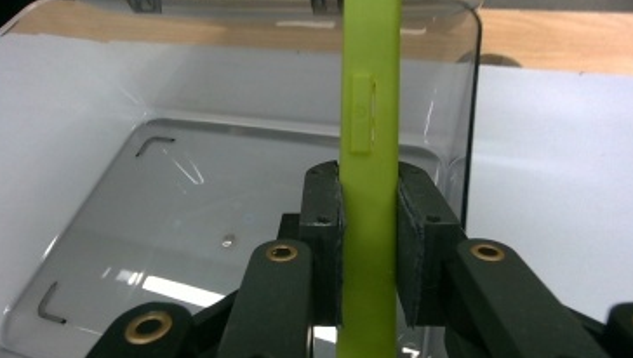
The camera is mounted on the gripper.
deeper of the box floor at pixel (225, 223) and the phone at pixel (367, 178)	the box floor
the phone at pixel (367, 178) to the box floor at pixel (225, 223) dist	16.0 cm
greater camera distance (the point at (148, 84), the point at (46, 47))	the point at (148, 84)
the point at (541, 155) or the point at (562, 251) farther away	the point at (541, 155)
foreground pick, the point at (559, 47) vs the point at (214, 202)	the point at (214, 202)
